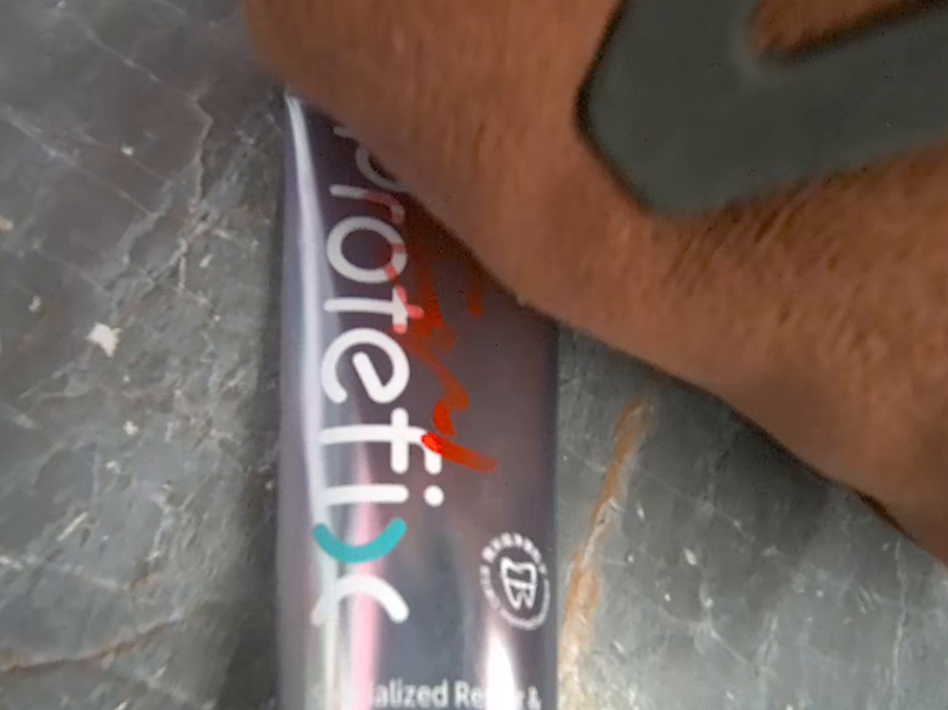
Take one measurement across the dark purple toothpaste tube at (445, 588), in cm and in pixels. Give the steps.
Physical size ≈ 3.7 cm
Endpoints: (274, 588), (557, 588)
Apparent size = 557 - 274 = 283 px
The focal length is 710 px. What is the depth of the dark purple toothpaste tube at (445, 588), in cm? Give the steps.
Distance from the camera = focal length × physical size / apparent size = 710 × 3.7 / 283 = 9.3 cm
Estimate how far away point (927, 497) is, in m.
0.087
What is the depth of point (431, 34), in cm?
6.6
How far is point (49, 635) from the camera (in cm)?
9.6
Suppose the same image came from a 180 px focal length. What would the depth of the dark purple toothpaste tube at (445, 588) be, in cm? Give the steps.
Distance from the camera = focal length × physical size / apparent size = 180 × 3.7 / 283 = 2.4 cm
